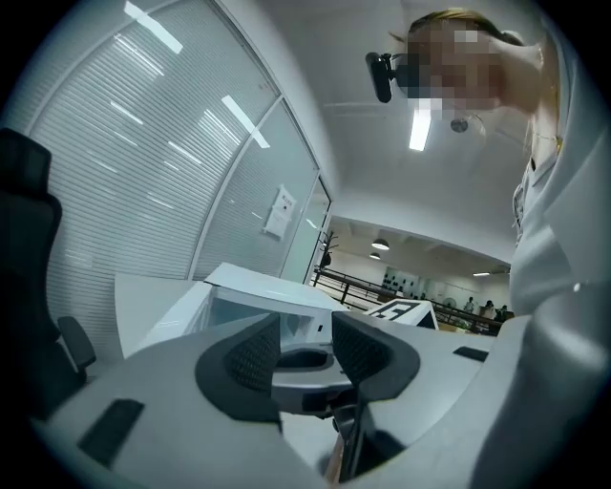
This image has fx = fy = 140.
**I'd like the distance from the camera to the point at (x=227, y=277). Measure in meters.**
The camera is 0.369 m from the point at (x=227, y=277).

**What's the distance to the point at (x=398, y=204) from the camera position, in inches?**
Approximately 91.6 in.

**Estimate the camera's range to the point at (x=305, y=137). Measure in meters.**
Close to 1.375 m.

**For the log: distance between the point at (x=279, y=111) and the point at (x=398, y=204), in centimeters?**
That's roughly 236.6 cm.

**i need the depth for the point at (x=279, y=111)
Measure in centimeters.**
The point at (x=279, y=111) sits about 98.9 cm away.

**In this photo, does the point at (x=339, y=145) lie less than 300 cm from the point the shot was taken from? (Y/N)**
Y

